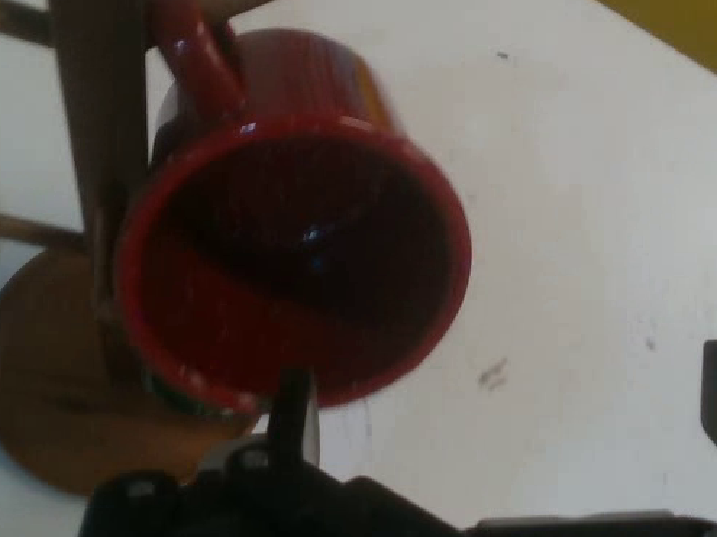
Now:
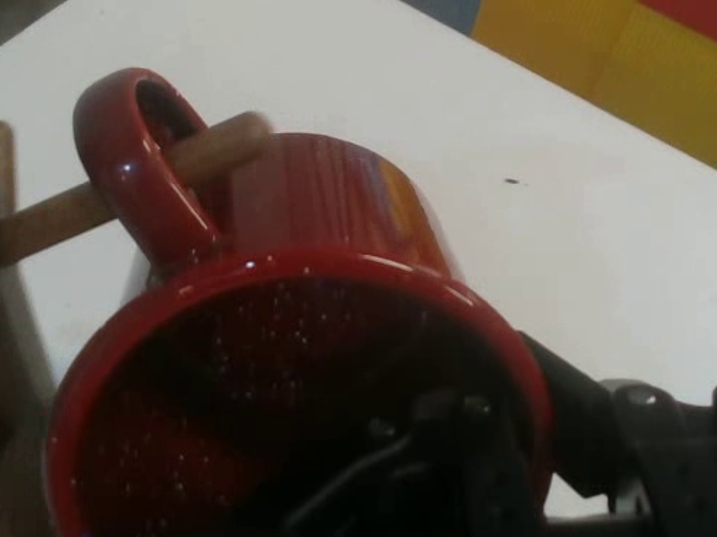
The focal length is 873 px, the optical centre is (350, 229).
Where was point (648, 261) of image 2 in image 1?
[618, 132]
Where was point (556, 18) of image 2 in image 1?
out of view
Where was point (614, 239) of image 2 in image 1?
[591, 112]
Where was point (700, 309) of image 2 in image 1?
[660, 175]
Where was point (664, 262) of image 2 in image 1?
[632, 134]
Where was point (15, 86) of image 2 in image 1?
out of view
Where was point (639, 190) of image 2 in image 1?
[616, 69]
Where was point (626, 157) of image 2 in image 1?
[606, 39]
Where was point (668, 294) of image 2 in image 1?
[633, 161]
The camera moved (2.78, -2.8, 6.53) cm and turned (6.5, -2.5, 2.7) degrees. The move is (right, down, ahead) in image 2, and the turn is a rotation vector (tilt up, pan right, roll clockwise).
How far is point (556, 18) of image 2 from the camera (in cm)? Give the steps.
Match in image 1: out of view, so can't triangulate
Depth by eye: about 93.2 cm
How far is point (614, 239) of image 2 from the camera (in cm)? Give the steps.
Match in image 1: (591, 112)
Lens distortion: small
Corrected for the turn = (591, 112) rotated by (-6.5, 2.5, -2.7) degrees = (627, 199)
Disparity in y = 199 - 239 = -40 px
Pixels from centre = 199 - 229 = -30 px
Depth = (focal length * move down - pixels from centre * move ahead) / disparity = (873 * (-2.8) - (-30) * 6.53) / (-40) = (-2444.4 - (-195.9)) / (-40) = -2248.5 / (-40) = 56.2 cm
